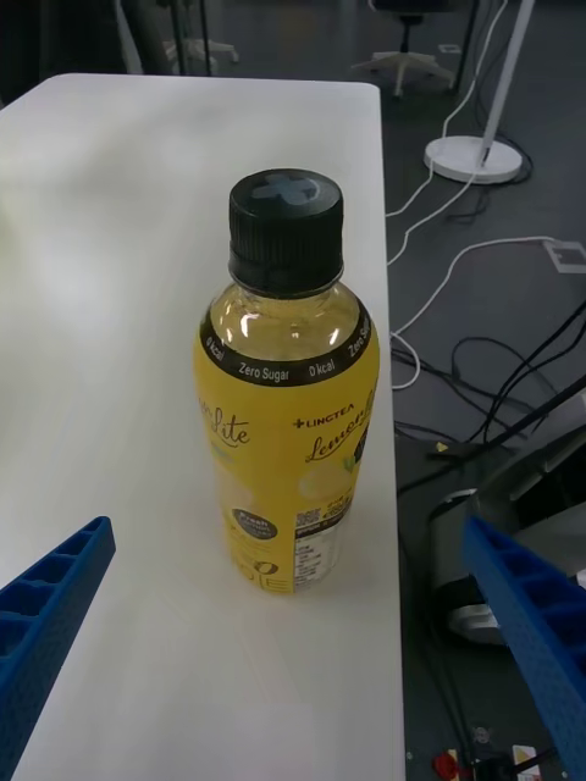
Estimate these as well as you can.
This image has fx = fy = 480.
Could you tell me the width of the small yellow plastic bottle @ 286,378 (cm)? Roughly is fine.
The small yellow plastic bottle @ 286,378: about 6 cm.

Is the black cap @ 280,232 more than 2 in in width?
No.

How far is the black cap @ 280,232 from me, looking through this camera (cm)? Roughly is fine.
Close to 11 cm.

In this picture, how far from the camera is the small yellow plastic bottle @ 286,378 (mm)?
That's 135 mm.

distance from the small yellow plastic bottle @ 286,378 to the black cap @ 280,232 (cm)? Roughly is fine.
Close to 4 cm.

